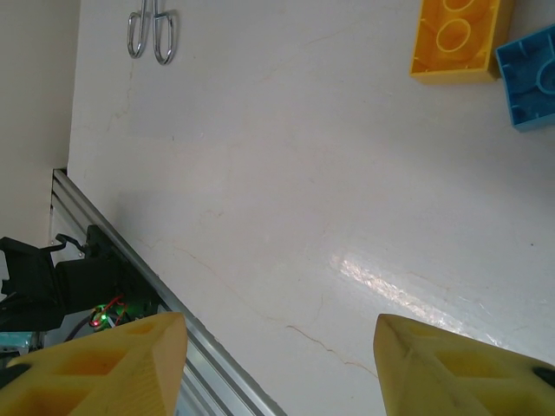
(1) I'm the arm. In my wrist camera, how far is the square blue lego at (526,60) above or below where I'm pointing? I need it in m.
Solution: 0.065 meters up.
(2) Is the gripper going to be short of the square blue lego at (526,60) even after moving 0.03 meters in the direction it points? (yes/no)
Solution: Yes.
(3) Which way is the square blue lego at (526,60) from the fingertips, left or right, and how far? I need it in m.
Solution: 0.093 meters to the right.
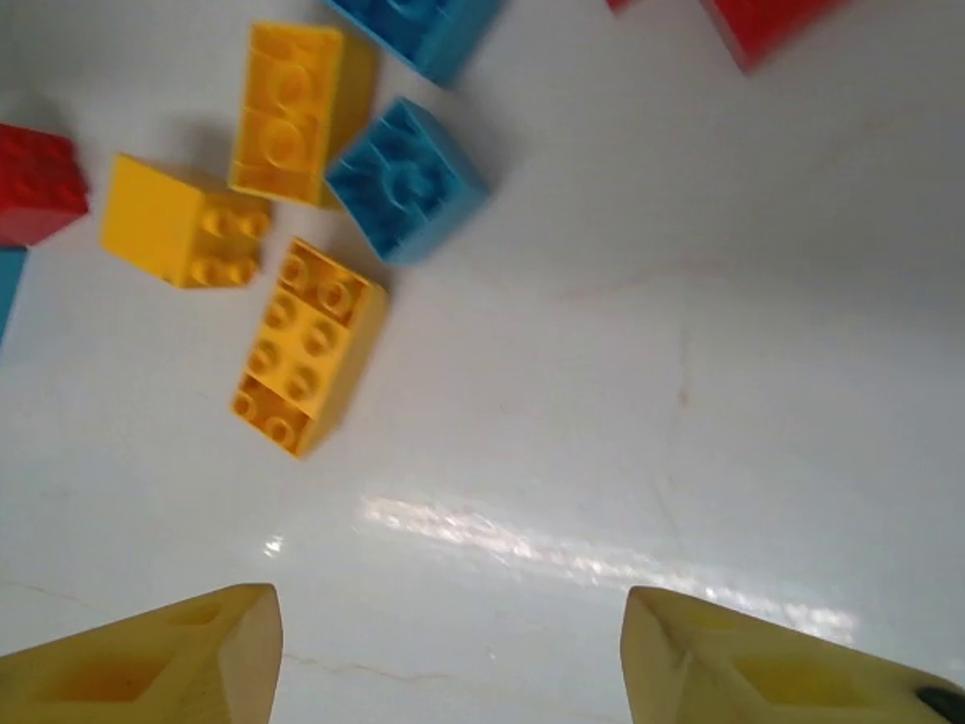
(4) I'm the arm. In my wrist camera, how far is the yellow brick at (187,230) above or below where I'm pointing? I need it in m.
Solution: 0.028 meters up.
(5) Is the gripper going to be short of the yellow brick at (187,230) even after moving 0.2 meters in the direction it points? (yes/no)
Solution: No.
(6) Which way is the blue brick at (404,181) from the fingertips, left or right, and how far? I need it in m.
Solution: 0.014 meters to the left.
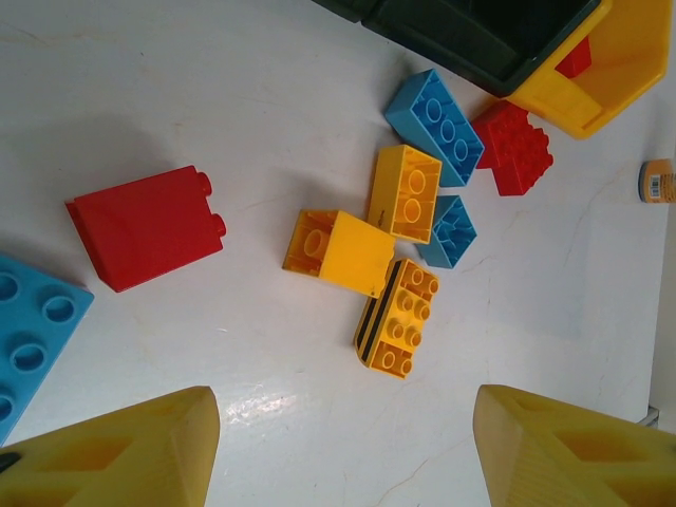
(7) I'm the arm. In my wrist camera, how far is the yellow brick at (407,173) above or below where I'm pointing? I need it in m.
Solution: 0.013 meters up.
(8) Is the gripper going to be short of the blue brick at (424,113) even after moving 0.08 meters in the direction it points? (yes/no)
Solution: Yes.
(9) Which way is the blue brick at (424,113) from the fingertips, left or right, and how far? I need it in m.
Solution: 0.044 meters to the right.
